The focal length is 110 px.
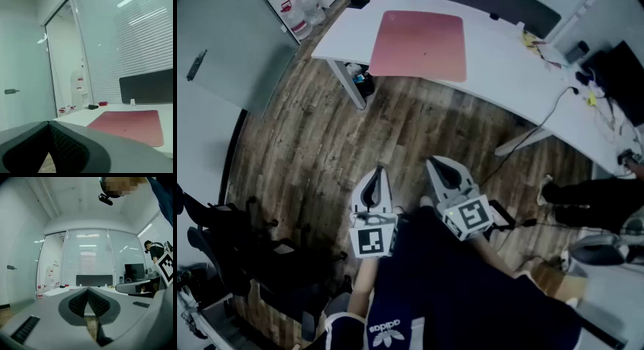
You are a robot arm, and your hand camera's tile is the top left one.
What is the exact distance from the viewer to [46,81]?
6.219ft

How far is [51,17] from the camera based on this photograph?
5.675ft

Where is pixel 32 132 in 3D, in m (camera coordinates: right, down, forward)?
(-0.045, 0.043, 0.084)

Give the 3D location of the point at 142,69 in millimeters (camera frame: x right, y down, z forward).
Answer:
(488, -136, 920)

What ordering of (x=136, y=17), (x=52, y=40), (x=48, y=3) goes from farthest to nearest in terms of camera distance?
(x=52, y=40)
(x=48, y=3)
(x=136, y=17)

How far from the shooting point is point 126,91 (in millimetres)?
1003

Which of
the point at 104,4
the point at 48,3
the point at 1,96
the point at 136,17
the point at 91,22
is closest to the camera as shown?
the point at 136,17

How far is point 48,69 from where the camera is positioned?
193.6 centimetres

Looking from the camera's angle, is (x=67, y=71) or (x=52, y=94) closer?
(x=52, y=94)

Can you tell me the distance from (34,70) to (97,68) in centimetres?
116.8

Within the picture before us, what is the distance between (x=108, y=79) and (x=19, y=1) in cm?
241.9

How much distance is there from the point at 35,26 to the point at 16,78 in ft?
3.933

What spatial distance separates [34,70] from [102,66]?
4.049ft

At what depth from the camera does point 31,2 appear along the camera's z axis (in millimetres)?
1746

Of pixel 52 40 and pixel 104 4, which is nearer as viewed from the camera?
pixel 104 4

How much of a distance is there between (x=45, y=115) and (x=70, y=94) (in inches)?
35.64

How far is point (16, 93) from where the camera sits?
57.91 inches

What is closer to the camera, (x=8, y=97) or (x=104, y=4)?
(x=104, y=4)

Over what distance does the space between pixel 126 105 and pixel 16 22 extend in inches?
87.71

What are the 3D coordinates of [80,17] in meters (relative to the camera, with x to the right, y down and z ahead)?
(-0.026, -0.905, 1.237)

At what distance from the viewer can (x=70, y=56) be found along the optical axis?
2722mm

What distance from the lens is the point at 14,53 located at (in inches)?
57.25

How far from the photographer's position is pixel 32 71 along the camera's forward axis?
169.6 centimetres
